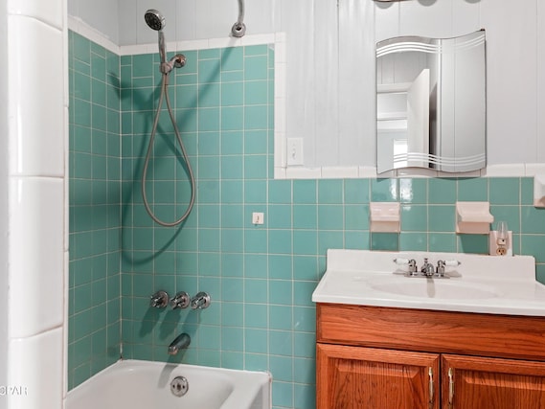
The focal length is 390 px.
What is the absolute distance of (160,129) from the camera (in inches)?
74.6

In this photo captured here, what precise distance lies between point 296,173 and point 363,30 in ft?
2.24

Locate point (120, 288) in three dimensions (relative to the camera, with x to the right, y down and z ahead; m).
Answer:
(-0.76, 0.42, 1.95)

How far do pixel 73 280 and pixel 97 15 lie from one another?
3.88 ft

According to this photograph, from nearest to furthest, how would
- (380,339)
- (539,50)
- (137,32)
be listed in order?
1. (380,339)
2. (539,50)
3. (137,32)

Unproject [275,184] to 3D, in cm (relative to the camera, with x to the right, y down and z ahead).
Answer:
(1, -9, 178)

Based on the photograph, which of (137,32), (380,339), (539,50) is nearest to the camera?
(380,339)

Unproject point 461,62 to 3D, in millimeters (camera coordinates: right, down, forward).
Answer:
(776, -584, 1629)

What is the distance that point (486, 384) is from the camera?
3.91 feet

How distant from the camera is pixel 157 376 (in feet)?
6.07

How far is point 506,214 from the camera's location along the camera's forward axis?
160cm

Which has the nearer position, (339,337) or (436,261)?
(339,337)

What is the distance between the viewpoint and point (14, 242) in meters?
0.35

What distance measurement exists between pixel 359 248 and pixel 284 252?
0.33m

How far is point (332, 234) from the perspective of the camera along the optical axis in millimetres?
1732

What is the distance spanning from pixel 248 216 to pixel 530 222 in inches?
45.7

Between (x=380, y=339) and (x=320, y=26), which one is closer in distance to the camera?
(x=380, y=339)

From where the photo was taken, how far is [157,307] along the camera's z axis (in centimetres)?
189

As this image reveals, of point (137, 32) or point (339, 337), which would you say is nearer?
point (339, 337)

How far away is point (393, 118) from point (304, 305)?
90 centimetres

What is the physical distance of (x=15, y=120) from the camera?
0.35 m

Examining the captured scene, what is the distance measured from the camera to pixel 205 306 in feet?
6.03

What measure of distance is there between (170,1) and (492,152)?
5.30 feet
